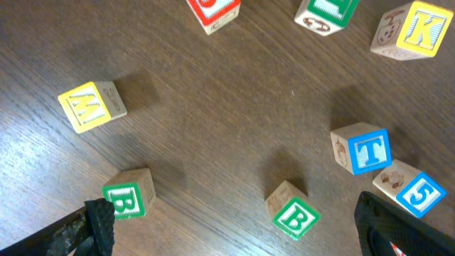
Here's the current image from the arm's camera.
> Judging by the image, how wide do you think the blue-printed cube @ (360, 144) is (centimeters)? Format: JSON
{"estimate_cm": 4.2}
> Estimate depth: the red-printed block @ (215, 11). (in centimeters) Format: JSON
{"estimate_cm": 15.6}
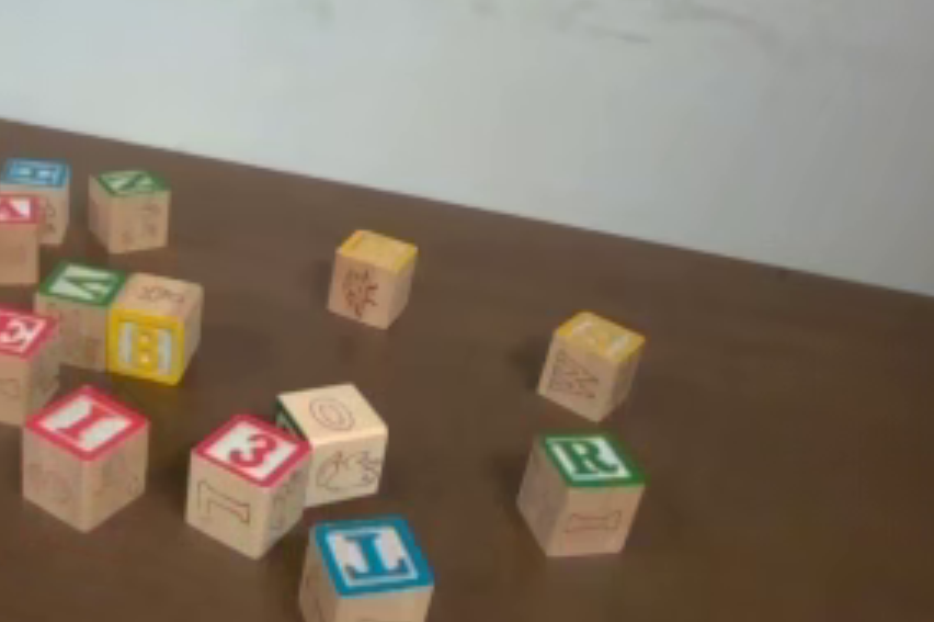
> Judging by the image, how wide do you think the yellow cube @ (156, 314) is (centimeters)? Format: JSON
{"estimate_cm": 3.6}
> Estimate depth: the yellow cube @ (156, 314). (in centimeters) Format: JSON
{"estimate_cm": 42.0}
